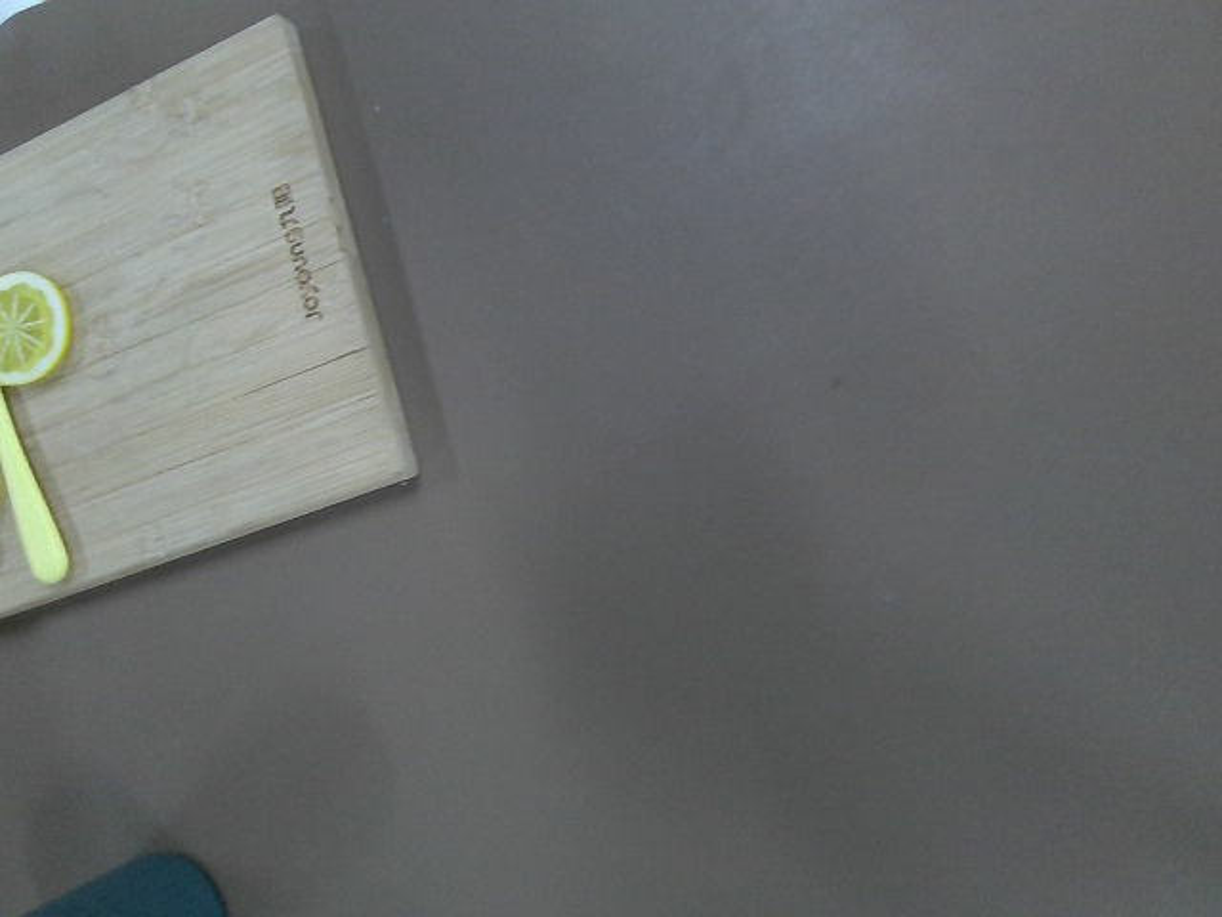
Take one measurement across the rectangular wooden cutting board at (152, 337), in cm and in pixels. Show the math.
Actual span ~ 24.0 cm
Edge pixels: (89, 111), (210, 545)
Span in the image = sqrt((210 - 89)**2 + (545 - 111)**2) = 451 px
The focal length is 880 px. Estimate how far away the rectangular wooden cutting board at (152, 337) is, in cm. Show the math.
Depth = focal length * actual span / span in the image = 880 * 24.0 / 451 = 46.8 cm
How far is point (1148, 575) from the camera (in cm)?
35.1
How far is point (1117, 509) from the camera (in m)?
0.35
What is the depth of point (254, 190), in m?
0.44
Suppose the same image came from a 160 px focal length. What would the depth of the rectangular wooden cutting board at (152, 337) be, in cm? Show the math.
Depth = focal length * actual span / span in the image = 160 * 24.0 / 451 = 8.5 cm
